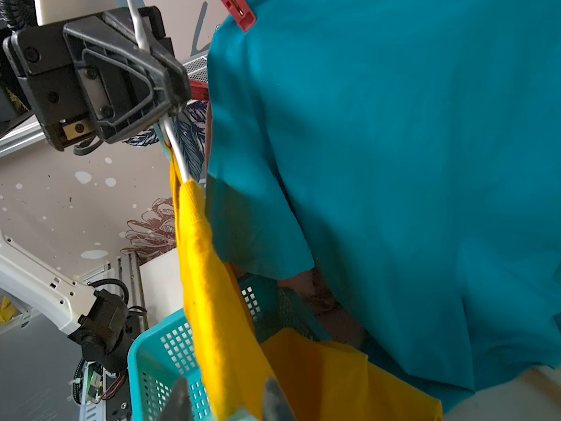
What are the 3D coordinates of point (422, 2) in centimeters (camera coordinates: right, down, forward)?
(10.7, -15.2, 27.0)

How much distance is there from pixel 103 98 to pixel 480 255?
486 mm

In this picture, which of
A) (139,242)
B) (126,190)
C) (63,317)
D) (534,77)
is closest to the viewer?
(534,77)

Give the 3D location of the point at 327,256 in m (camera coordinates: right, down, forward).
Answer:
(0.051, 0.050, 0.375)

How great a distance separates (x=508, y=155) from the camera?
1.274ft

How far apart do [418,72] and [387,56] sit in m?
0.04

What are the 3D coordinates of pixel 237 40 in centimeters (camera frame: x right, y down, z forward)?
(-3.5, -12.0, 23.5)

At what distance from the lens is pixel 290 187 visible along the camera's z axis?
1.031 ft

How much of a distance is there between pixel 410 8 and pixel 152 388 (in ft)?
1.67

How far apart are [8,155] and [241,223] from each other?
612mm

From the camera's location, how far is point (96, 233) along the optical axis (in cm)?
71.9

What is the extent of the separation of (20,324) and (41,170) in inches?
14.52

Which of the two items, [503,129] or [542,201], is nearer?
[503,129]

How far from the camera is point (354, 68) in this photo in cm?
27.4

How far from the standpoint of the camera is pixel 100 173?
2.185ft

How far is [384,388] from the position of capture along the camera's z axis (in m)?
0.34

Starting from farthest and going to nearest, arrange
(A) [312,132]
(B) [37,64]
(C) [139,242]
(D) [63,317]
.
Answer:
(C) [139,242], (D) [63,317], (A) [312,132], (B) [37,64]

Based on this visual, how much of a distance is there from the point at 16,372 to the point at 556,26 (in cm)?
95.2

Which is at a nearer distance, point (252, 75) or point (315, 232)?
point (252, 75)

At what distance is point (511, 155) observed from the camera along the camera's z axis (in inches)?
15.31

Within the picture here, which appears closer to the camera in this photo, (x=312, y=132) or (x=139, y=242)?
(x=312, y=132)

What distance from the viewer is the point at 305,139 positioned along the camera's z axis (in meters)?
0.29

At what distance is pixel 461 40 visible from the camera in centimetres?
29.9
